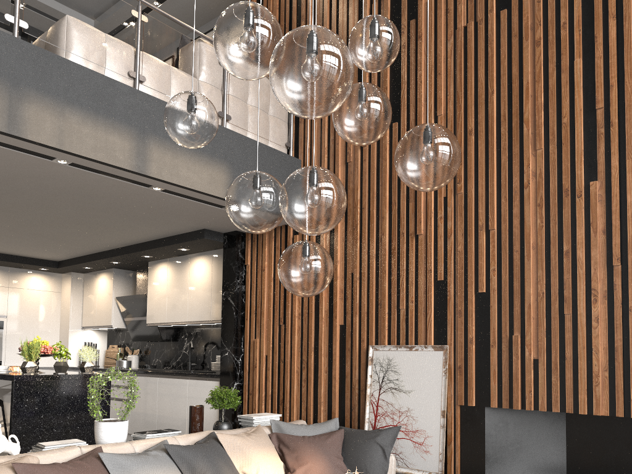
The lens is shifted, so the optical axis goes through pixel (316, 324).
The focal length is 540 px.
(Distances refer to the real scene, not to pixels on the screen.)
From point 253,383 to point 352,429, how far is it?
5.28ft

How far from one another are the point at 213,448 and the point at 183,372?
2818 millimetres

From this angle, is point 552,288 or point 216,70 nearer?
point 552,288

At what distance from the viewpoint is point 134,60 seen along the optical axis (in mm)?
3985

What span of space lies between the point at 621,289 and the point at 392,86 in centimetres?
253

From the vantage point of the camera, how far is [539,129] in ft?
12.3

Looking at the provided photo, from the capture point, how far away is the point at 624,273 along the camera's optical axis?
3402 mm

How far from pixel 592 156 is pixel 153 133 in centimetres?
305

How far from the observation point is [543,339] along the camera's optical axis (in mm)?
3678

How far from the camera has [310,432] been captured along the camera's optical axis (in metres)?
4.16

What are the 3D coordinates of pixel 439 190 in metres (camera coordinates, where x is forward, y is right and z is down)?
(4.25, 0.97, -1.06)

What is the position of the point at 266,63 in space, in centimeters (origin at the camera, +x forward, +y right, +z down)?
(166, -15, -80)

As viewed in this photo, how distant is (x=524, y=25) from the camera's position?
3.87 meters

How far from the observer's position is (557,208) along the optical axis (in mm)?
3678

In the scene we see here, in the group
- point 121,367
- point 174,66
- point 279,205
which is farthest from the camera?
point 121,367

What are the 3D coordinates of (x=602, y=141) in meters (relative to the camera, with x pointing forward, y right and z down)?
(3.52, 1.86, -1.20)

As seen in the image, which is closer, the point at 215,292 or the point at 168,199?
the point at 168,199

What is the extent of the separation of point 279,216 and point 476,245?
241 centimetres

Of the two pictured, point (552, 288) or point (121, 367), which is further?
point (121, 367)

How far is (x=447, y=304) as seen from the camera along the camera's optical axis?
417 cm

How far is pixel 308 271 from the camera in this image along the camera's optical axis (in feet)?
7.18

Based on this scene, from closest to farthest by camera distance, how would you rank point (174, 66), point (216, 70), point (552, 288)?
point (552, 288)
point (174, 66)
point (216, 70)

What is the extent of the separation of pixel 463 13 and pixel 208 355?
4543 millimetres
